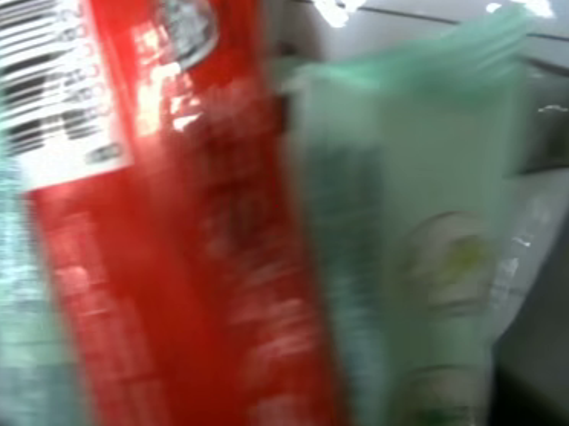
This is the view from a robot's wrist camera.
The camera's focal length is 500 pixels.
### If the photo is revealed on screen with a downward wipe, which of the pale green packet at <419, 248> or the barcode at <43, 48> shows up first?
The barcode.

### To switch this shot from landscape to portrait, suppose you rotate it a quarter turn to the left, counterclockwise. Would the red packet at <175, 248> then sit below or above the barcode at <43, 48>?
Above.

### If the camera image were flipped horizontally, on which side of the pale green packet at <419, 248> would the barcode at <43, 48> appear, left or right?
Right.

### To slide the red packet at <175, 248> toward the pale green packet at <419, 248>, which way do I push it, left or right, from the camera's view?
Right.

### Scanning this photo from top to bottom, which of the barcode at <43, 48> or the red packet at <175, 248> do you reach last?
The red packet.

